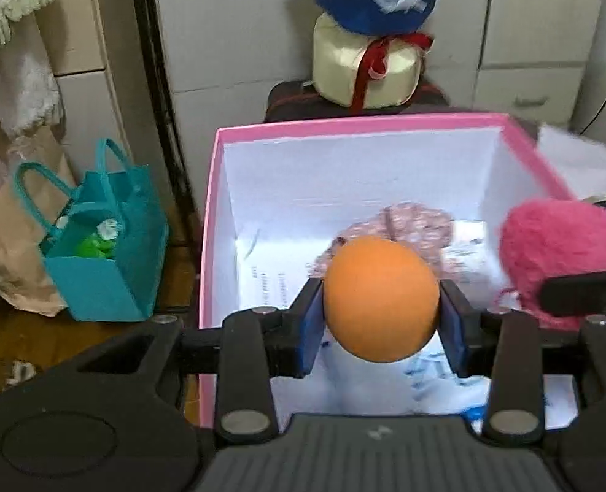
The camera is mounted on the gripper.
Is it the point at [494, 76] or the point at [370, 100] that's closer to the camera? the point at [370, 100]
What's the distance from my viewpoint to the point at [21, 372]? roughly 0.950 m
Need depth of the point at [291, 364] from the camera. roughly 0.107 m
Of the two, the point at [605, 109] and the point at [121, 381], which is closest to the camera? the point at [121, 381]
